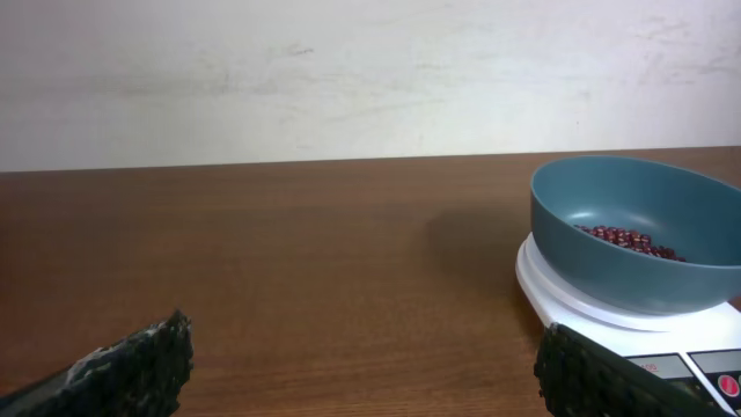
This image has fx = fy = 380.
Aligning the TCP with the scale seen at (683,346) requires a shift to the right.
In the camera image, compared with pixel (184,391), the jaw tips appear higher.
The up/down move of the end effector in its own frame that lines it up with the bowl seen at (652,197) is 7.2 centimeters down.
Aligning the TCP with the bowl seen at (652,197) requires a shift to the right.
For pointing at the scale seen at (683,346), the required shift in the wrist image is down.
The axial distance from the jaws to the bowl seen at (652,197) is 25.0 centimeters.
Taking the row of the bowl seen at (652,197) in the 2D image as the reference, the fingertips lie below it.
